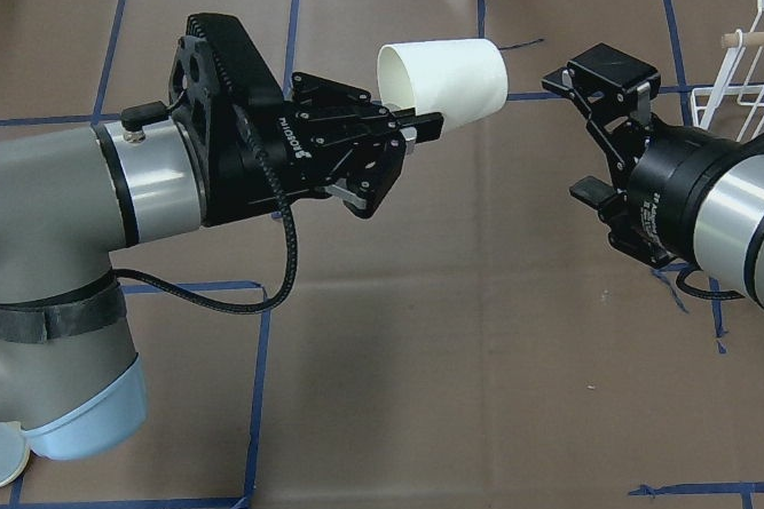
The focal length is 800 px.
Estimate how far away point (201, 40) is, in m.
0.46
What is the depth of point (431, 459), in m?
0.80
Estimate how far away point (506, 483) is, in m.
0.79
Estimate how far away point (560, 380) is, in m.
0.83
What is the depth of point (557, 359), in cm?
83.9
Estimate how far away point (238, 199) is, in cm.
50.1
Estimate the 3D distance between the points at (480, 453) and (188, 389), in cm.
31.9
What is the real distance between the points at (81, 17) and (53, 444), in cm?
80.2
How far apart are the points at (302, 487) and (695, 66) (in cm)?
67.6
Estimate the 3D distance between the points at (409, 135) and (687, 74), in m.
0.55
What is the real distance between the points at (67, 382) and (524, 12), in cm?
76.7
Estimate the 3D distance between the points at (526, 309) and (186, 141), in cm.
46.3
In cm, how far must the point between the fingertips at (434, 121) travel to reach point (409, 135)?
4.3
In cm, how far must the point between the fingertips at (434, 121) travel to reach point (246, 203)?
16.3
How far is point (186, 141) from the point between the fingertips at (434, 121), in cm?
18.8
